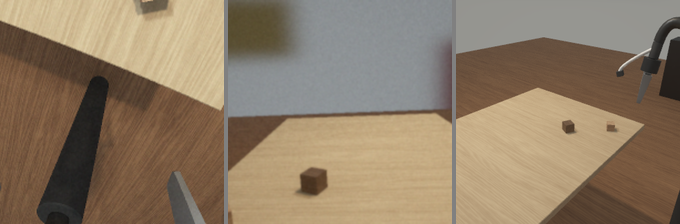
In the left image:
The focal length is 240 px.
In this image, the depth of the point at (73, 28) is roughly 278 mm.
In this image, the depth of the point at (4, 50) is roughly 1012 mm.
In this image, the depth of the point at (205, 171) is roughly 1276 mm.
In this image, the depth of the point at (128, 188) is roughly 1350 mm.
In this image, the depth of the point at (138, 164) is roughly 1266 mm.
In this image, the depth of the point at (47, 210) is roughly 407 mm.
